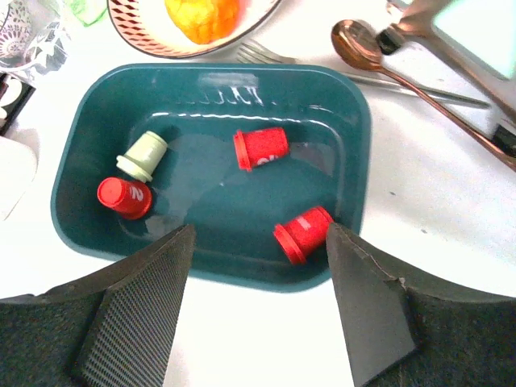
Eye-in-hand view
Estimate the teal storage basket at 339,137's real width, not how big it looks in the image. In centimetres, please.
Around 16.3 centimetres, I'd say.
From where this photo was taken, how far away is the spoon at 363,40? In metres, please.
Approximately 0.278 metres.
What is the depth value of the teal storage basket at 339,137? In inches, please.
10.8 inches, roughly.
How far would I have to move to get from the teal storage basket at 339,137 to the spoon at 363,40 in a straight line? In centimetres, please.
8.9 centimetres
